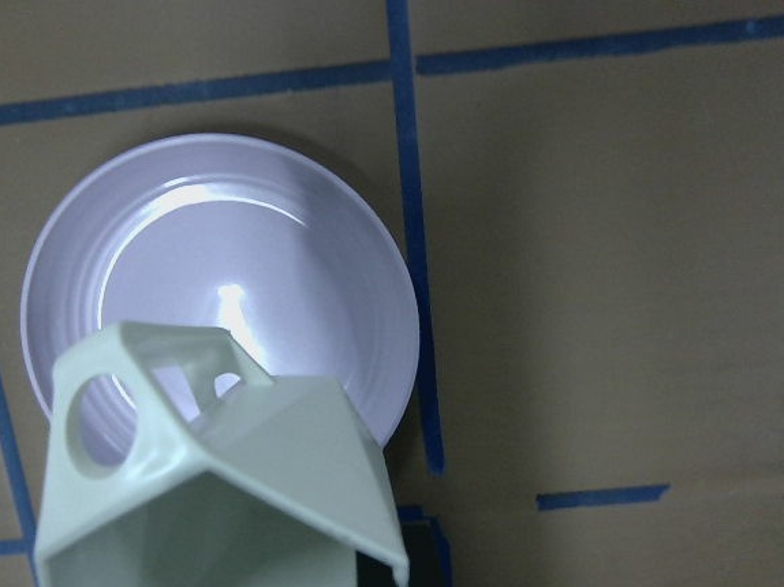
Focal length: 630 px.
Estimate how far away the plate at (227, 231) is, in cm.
30.8
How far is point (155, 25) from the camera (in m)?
0.30
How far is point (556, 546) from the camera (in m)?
0.37
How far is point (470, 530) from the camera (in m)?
0.36
